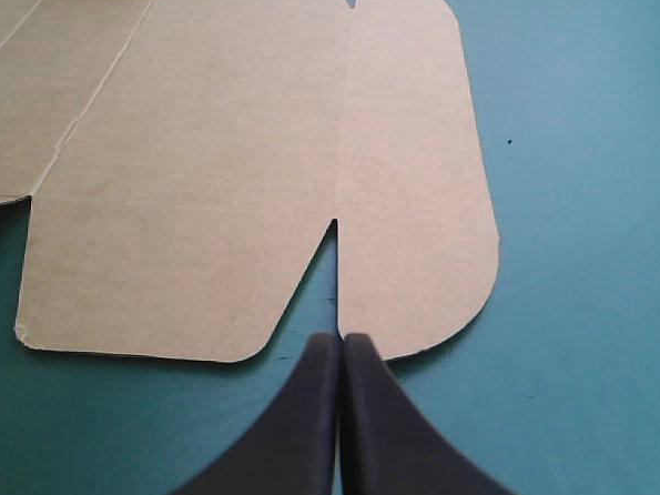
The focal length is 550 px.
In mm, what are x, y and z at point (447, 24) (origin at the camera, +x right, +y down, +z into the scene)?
(110, -209, 510)

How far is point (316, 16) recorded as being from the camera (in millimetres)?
505

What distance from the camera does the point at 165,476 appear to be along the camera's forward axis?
237 millimetres

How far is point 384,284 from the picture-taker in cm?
30.9

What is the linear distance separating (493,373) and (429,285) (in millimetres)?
58

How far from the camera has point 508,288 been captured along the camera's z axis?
315mm

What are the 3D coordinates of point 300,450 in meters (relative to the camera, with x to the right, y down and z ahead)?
(-0.004, 0.027, 0.076)

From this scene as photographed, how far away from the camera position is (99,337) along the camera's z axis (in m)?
0.27

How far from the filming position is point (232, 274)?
305 millimetres

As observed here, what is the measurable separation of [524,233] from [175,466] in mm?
237

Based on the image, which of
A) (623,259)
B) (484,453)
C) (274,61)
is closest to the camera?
(484,453)

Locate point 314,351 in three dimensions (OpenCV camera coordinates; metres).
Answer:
(-0.003, 0.020, 0.108)

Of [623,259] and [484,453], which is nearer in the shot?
[484,453]

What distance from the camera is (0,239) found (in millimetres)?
310

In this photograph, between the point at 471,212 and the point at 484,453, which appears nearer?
the point at 484,453

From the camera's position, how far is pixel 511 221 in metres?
0.35

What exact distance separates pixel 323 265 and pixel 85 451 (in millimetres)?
146

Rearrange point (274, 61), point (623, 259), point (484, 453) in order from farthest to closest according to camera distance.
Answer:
point (274, 61) → point (623, 259) → point (484, 453)

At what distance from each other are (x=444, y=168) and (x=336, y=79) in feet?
0.42

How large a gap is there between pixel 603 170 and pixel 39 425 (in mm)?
373

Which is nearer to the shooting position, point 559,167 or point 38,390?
point 38,390

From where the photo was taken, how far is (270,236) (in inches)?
12.78

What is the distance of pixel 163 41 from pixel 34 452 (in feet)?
1.10
